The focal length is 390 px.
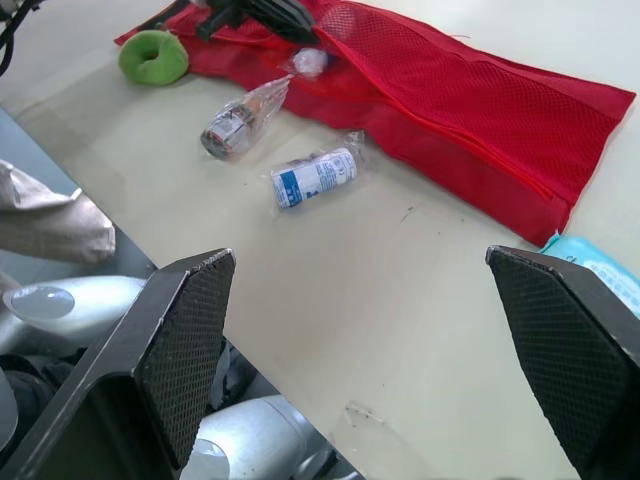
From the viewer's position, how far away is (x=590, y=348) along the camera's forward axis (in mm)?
64

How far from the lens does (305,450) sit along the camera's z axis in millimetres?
411

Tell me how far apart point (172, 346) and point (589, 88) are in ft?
1.294

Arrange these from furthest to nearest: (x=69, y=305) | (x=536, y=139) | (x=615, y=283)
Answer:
(x=69, y=305)
(x=536, y=139)
(x=615, y=283)

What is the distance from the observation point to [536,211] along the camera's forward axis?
0.269 metres

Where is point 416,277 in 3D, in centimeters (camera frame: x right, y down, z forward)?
(6.4, 2.6, 26.2)

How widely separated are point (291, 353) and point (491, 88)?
0.900 feet

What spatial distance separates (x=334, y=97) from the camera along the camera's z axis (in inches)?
13.38

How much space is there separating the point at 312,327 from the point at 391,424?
0.241 ft

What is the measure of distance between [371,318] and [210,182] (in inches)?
6.68

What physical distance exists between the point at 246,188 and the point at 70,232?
75.9cm

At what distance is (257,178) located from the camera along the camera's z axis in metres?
0.317

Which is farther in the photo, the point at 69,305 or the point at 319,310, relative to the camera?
the point at 69,305

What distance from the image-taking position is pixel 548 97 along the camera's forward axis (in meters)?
0.322

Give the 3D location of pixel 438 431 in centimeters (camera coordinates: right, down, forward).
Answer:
(6.6, 10.7, 21.5)

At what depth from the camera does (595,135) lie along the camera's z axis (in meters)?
0.301

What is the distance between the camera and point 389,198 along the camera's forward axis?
298mm

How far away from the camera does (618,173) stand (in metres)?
0.291

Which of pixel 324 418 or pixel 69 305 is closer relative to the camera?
pixel 324 418

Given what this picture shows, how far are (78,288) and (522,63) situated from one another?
529mm

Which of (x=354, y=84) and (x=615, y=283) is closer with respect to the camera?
(x=615, y=283)

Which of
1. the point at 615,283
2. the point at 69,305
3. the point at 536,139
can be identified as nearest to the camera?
the point at 615,283

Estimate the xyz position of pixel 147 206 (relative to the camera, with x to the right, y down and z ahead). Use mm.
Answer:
(-138, -26, 310)
